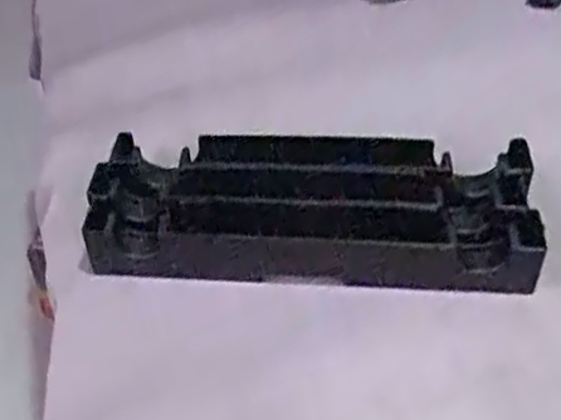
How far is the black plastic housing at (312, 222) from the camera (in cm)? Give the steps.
Endpoints: (87, 207), (540, 216)
Physical size ≈ 21.2 cm
Size in pixels = √((540 - 87)² + (216 - 207)²) = 453 px
Focal length ≈ 850 px
Depth = focal length · physical size / size in pixels = 850 · 21.2 / 453 = 39.8 cm
